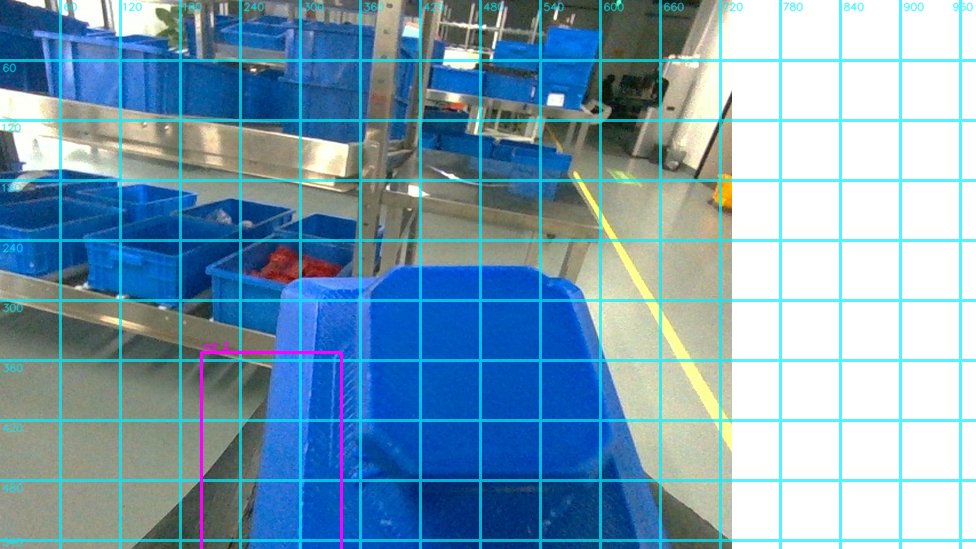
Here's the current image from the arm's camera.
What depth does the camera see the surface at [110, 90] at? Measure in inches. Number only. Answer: 44.5
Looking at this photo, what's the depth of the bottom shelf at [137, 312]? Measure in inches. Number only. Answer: 52.6
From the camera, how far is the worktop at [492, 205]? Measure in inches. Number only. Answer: 45.8
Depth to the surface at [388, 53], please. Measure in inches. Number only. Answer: 39.4
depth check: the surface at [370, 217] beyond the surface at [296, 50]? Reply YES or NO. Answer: NO
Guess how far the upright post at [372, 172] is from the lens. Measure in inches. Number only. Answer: 44.1
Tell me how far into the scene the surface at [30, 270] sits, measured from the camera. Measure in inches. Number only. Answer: 55.2
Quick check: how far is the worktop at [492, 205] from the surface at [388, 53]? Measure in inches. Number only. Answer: 17.1
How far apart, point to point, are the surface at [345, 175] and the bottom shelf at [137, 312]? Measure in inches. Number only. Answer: 30.5
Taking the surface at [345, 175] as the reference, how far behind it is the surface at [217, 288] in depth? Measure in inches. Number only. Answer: 10.7
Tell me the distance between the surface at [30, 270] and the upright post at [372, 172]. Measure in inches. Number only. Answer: 43.5
